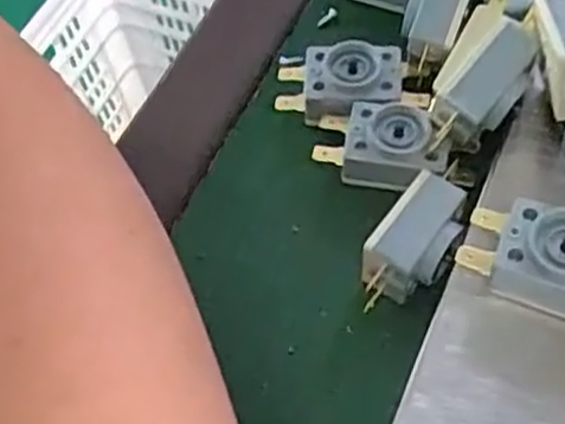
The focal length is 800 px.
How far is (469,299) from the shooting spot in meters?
0.243

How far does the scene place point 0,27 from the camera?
0.869ft

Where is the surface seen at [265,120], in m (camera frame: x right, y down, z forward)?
(-0.007, -0.036, 0.313)

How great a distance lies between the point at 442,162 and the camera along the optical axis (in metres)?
0.276

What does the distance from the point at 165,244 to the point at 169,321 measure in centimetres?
3.3

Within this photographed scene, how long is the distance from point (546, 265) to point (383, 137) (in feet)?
0.262

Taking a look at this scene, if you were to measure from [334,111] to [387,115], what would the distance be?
23mm

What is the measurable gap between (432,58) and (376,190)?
5.9 cm

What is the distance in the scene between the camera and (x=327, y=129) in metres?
0.301

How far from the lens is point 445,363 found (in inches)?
9.30

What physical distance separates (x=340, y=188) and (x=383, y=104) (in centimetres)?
3.5

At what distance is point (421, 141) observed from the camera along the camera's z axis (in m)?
0.277

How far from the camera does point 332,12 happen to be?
337mm

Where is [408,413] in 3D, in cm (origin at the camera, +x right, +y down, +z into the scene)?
(3.6, 5.8, 22.8)

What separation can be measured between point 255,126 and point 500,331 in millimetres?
127

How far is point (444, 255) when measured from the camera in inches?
10.13

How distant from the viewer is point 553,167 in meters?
0.263

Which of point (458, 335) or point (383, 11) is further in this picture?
point (383, 11)

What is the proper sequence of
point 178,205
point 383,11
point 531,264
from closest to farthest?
1. point 531,264
2. point 178,205
3. point 383,11

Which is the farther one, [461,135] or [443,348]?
[461,135]

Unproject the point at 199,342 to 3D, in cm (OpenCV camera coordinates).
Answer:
(-2.3, 3.6, 22.0)

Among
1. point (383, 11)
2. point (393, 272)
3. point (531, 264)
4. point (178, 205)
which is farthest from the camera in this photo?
point (383, 11)

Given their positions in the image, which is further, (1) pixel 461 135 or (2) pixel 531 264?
(1) pixel 461 135
